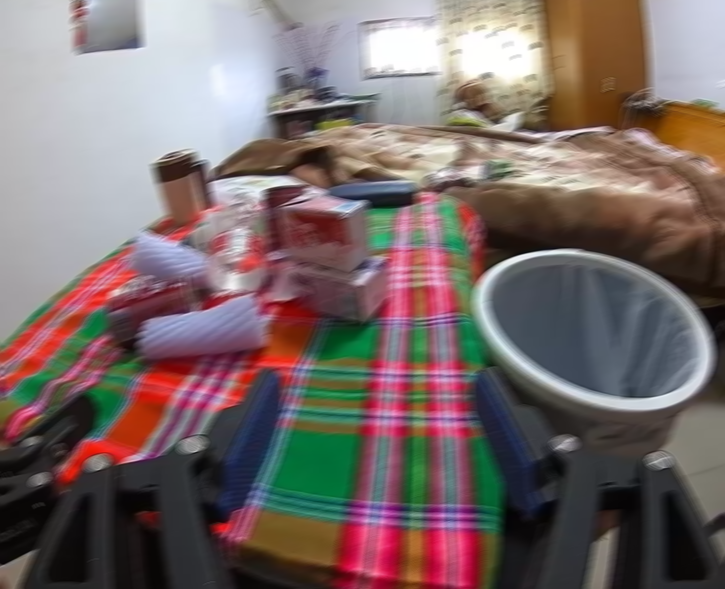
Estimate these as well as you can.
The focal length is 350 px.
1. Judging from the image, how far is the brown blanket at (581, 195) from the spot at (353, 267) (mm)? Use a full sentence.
A string stretched from the brown blanket at (581, 195) to the spot at (353, 267) would measure 667 mm.
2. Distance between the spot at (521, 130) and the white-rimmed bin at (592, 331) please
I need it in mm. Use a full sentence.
A string stretched from the spot at (521, 130) to the white-rimmed bin at (592, 331) would measure 2481 mm.
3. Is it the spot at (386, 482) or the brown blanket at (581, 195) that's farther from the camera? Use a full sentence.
Of the spot at (386, 482) and the brown blanket at (581, 195), the one sitting further away is the brown blanket at (581, 195).
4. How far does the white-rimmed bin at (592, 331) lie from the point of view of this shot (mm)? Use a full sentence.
The white-rimmed bin at (592, 331) appears at a camera distance of 358 mm.
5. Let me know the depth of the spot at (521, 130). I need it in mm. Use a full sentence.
The spot at (521, 130) lies at roughly 2257 mm from the camera.
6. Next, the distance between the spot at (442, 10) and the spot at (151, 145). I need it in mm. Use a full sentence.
Between the spot at (442, 10) and the spot at (151, 145), the distance is 2300 mm.
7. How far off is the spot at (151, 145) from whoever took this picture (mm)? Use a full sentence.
The range from the camera to the spot at (151, 145) is 1329 mm.
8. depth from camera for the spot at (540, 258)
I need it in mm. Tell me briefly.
The depth of the spot at (540, 258) is 352 mm.
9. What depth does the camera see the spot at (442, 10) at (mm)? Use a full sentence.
By my estimate, the spot at (442, 10) is 1991 mm from the camera.
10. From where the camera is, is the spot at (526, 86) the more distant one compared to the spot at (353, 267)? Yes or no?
yes
